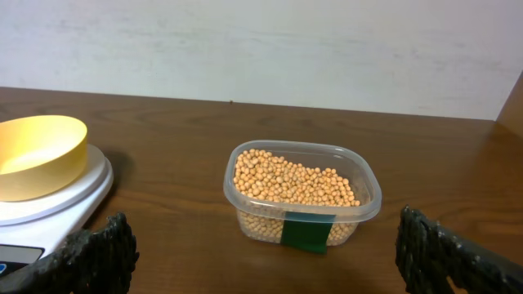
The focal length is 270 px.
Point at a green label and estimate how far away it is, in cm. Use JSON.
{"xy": [304, 233], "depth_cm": 26.6}
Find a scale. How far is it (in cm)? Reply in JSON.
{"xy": [38, 220], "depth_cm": 26.4}
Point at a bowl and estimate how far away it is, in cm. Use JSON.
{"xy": [42, 139], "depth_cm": 32.3}
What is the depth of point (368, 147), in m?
0.48
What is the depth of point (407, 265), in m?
0.08
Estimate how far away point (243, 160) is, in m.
0.29
